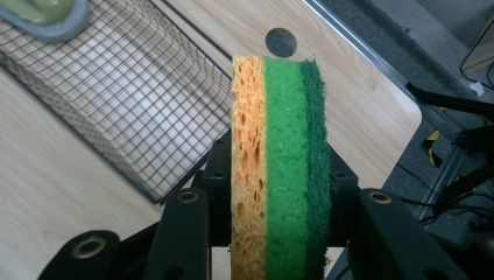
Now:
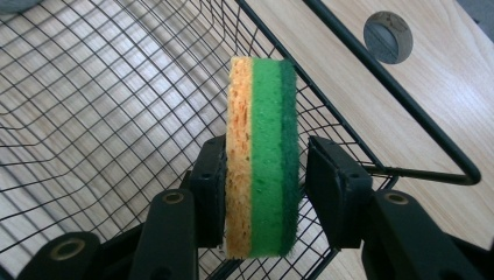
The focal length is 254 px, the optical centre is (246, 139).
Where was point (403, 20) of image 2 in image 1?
[290, 32]
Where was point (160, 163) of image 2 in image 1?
[147, 118]
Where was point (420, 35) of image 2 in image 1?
[301, 40]
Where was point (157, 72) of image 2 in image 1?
[143, 69]
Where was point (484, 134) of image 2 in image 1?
[345, 96]
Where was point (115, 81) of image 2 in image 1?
[120, 75]
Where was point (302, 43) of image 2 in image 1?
[227, 49]
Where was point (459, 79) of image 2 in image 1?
[328, 64]
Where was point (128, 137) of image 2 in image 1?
[129, 105]
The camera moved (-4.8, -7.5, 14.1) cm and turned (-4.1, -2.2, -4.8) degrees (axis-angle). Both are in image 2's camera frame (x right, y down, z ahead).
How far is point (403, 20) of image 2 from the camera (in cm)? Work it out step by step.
Same point in image 1: (290, 32)
Lens distortion: small
Corrected for the turn = (290, 32) rotated by (4.1, 2.2, 4.8) degrees = (312, 14)
Shift in x = 312 - 403 = -91 px
Pixels from centre = 312 - 246 = 66 px
Depth = (focal length * move right - pixels from centre * move ahead) / shift = (254 * (-4.8) - 66 * 14.1) / (-91) = (-1219.2 - 930.6) / (-91) = -2149.8 / (-91) = 23.6 cm
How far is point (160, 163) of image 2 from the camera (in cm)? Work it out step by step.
Same point in image 1: (147, 118)
Lens distortion: small
Corrected for the turn = (147, 118) rotated by (4.1, 2.2, 4.8) degrees = (160, 92)
Shift in y = 92 - 163 = -71 px
Pixels from centre = 92 - 139 = -47 px
Depth = (focal length * move down - pixels from centre * move ahead) / shift = (254 * (-7.5) - (-47) * 14.1) / (-71) = (-1905 - (-662.7)) / (-71) = -1242.3 / (-71) = 17.5 cm
